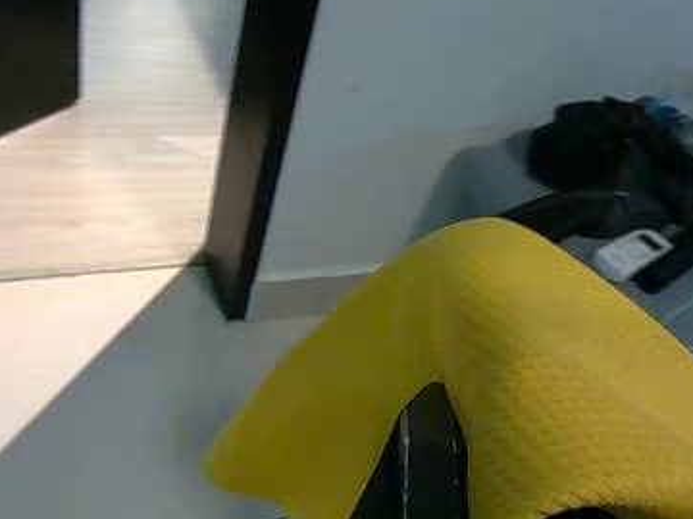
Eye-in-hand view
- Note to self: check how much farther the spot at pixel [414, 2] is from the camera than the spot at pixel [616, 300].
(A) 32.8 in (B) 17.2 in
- A
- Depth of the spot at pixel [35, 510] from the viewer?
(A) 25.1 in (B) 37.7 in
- B
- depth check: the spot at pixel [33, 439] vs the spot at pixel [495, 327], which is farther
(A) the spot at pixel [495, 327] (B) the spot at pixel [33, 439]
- B
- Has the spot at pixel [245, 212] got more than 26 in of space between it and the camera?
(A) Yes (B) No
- A
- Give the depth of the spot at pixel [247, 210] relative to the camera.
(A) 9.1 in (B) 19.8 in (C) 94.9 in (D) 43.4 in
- D
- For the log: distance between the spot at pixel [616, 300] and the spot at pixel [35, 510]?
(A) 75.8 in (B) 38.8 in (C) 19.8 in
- B
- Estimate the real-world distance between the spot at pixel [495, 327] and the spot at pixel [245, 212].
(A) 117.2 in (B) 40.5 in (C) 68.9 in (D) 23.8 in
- B
